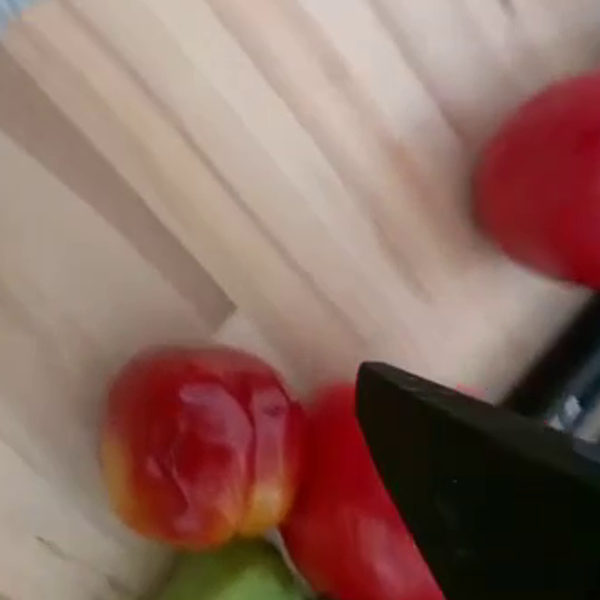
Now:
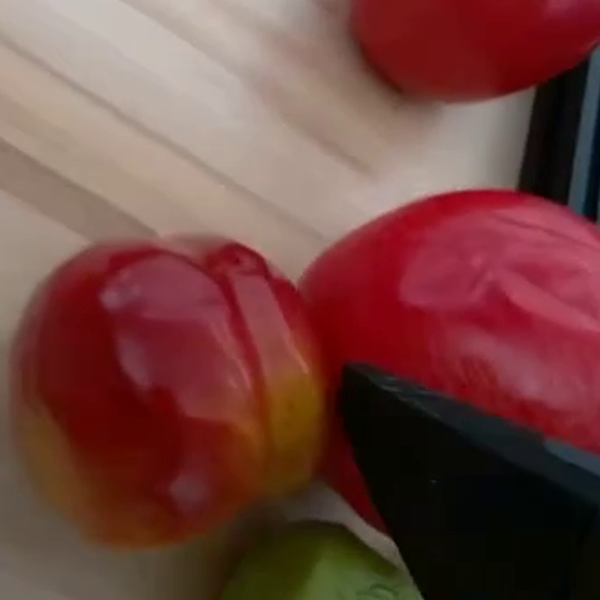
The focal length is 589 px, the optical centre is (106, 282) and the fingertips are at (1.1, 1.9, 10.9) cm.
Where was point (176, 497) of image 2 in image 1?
[177, 526]
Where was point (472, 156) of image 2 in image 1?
[523, 305]
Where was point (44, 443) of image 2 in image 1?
[113, 460]
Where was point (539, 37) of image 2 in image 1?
out of view
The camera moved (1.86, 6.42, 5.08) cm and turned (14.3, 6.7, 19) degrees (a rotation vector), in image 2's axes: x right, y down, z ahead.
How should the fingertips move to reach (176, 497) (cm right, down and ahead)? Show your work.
In image 1: (177, 526)
Lens distortion: small
Without the rotation = (177, 526) rotated by (-14.3, -6.7, -19) degrees = (225, 682)
Disparity in y = 682 - 497 = 185 px
Pixels from centre = 682 - 282 = 400 px
Depth = (focal length * move down - pixels from centre * move ahead) / disparity = (589 * 6.42 - 400 * 5.08) / 185 = (3781.38 - 2032) / 185 = 1749.38 / 185 = 9.5 cm
Right of the camera = (x - centre x) * depth / focal length = (176 - 106) * 9.5 / 589 = 1.1 cm
Down from the camera = (y - centre y) * depth / focal length = (497 - 282) * 9.5 / 589 = 3.5 cm
From the fingertips = (right, down, depth) - fingertips = (1.1, 3.5, 9.5) - (1.1, 1.9, 10.9) = (0.0, 1.6, -1.4) cm
Would closing now pinch that exact spot? maybe
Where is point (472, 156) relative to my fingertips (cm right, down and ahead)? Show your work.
In image 1: (523, 305)
Lens distortion: small
Without the rotation = (523, 305) rotated by (-14.3, -6.7, -19) degrees = (441, 326)
Disparity in y = 326 - 156 = 170 px
Pixels from centre = 326 - 282 = 44 px
Depth = (focal length * move down - pixels from centre * move ahead) / disparity = (589 * 6.42 - 44 * 5.08) / 170 = (3781.38 - 223.52) / 170 = 3557.86 / 170 = 20.9 cm
Right of the camera = (x - centre x) * depth / focal length = (472 - 106) * 20.9 / 589 = 13.0 cm
Down from the camera = (y - centre y) * depth / focal length = (156 - 282) * 20.9 / 589 = -4.5 cm
From the fingertips = (right, down, depth) - fingertips = (13.0, -4.5, 20.9) - (1.1, 1.9, 10.9) = (11.9, -6.4, 10.0) cm
Would closing now pinch that exact spot? no
